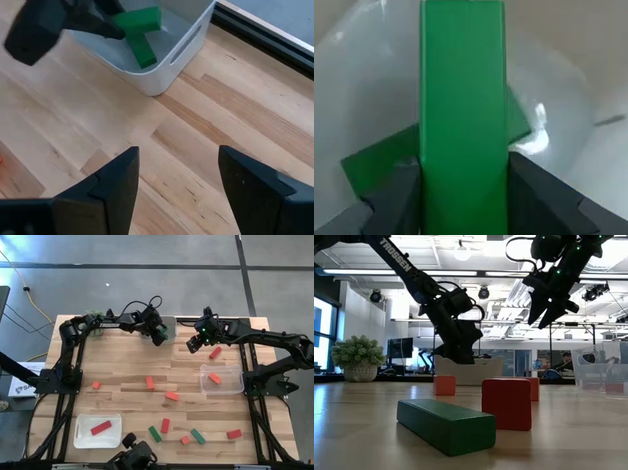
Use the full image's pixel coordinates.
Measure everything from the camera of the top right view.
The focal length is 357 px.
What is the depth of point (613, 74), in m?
0.146
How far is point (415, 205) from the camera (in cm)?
8.7
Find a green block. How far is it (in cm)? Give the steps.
Location: (460, 118)
Endpoints: (419, 135), (509, 135)
Apparent size = 509 − 419 = 90 px
Real size ≈ 2.4 cm
Depth = focal length × real size ÷ apparent size = 357 × 2.4 ÷ 90 = 9.5 cm
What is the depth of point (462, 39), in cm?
9.9
